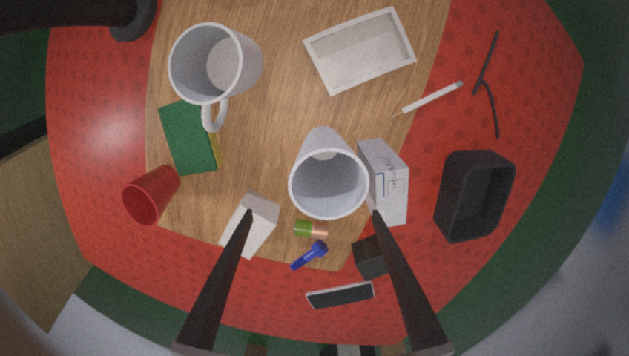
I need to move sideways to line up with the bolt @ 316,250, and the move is 0.2 inches to the right.
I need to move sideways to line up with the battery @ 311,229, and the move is 0.1 inches to the left.
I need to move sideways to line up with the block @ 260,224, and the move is 2.7 inches to the left.
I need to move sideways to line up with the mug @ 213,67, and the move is 4.9 inches to the left.
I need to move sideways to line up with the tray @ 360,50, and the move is 2.2 inches to the right.
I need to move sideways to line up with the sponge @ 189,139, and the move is 6.2 inches to the left.
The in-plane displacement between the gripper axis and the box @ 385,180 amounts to 2.7 inches to the right and 0.5 inches up.
